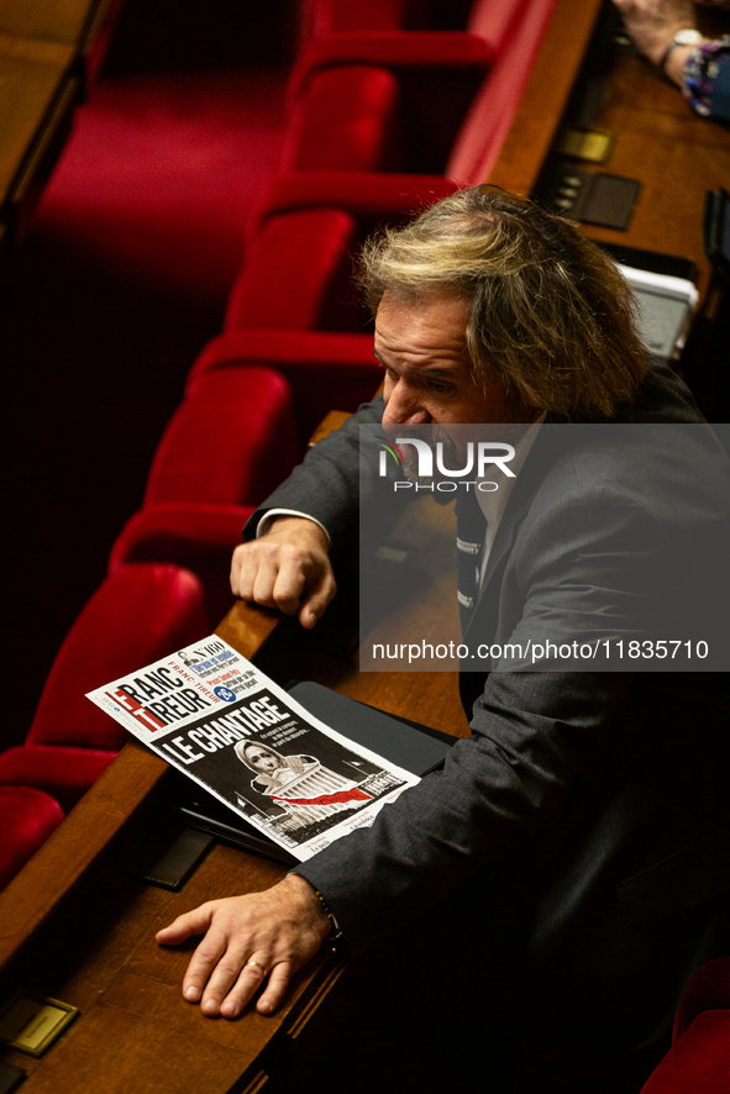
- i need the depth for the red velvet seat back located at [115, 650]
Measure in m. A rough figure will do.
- It's roughly 1.92m from the lens.
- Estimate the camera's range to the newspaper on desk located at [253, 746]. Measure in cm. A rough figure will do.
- The depth is 157cm.
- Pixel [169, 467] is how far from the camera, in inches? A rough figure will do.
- Approximately 83in.
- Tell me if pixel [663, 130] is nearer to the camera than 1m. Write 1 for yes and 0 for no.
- 0
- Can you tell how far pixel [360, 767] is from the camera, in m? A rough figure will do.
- I'd estimate 1.57m.
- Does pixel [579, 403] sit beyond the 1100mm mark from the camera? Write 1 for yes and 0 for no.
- 1
